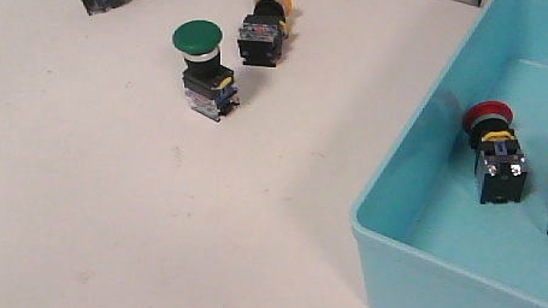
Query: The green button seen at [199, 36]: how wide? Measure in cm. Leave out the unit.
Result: 4
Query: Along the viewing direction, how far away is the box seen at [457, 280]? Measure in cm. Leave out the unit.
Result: 31
